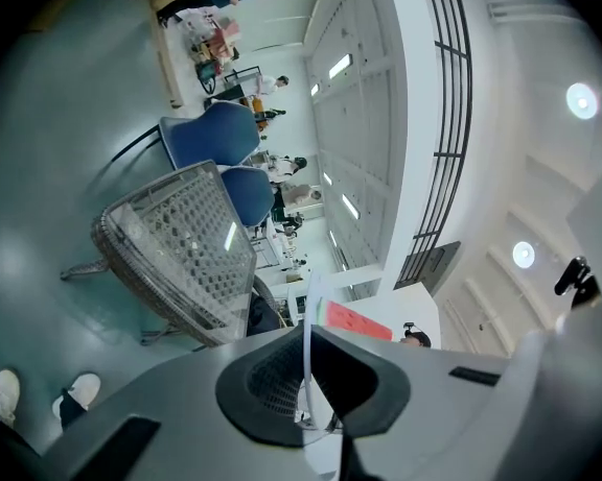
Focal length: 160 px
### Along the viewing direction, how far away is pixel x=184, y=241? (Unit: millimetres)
about 395 mm

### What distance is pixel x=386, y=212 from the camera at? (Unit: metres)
about 2.656 m

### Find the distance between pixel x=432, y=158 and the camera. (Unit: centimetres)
about 147.4 cm

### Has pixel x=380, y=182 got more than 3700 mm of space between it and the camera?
no

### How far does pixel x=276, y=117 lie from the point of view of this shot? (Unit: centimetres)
about 482.4 cm

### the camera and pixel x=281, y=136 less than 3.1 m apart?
no

